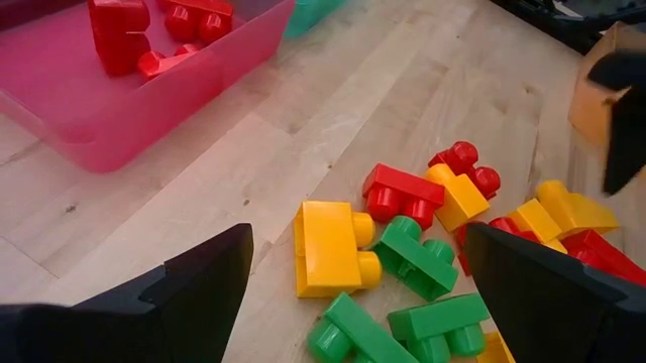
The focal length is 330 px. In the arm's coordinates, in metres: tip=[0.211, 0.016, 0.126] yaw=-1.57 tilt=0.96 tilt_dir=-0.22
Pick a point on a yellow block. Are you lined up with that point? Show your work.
Yellow block: pixel (328, 247)
Going straight down, the gripper lands at: (278, 322)
Error right in the image ≈ 0.026 m
Error up in the image ≈ 0.046 m
Image right, in the arm's axes = (cos(yaw), sin(yaw)) = (cos(-1.57), sin(-1.57)) = (0.001, -1.000)
Image up, in the arm's axes = (-sin(yaw), cos(yaw)) = (1.000, 0.001)
Move = error right × image right + error up × image up = 0.026 × (0.001, -1.000) + 0.046 × (1.000, 0.001) = (0.046, -0.026) m
Target = tip + move = (0.211, 0.016) + (0.046, -0.026) = (0.257, -0.010) m
Distance to move = √(0.046² + (-0.026)²) = 0.053 m
Lined up (within 0.02 m)? 0.053 ≥ 0.02, so no
